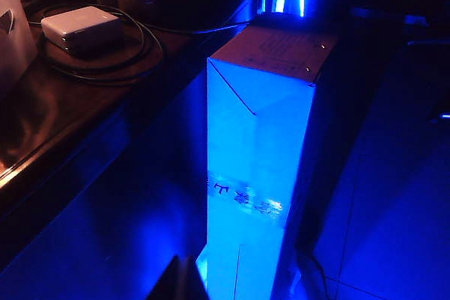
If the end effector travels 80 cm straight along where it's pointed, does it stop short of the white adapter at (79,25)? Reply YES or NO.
NO
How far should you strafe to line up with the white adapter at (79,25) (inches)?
6.6 in left
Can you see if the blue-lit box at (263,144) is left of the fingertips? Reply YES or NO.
NO
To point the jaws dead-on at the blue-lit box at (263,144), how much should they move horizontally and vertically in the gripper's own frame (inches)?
2.3 in right, then 5.1 in down
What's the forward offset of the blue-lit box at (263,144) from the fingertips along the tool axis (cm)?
roughly 25.2 cm
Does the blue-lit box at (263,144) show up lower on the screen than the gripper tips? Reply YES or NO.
NO
